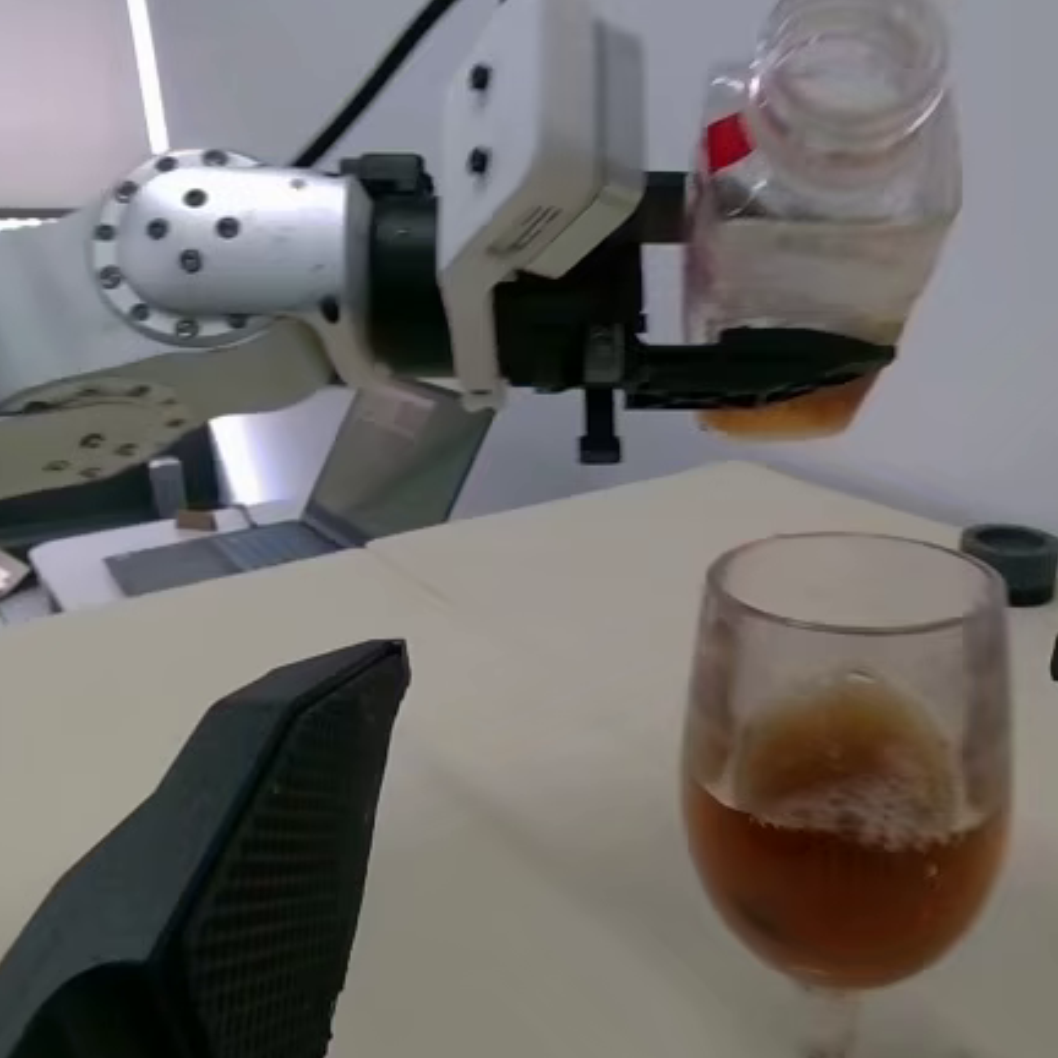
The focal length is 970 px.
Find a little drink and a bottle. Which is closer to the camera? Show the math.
Little drink: at (770, 415), depth ≈ 26.0 cm
Bottle: at (826, 209), depth ≈ 19.3 cm
Compare the depths: 19.3 < 26.0
Closer: bottle
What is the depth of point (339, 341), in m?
0.235
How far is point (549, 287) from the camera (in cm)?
23.3
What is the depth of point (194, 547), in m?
0.932
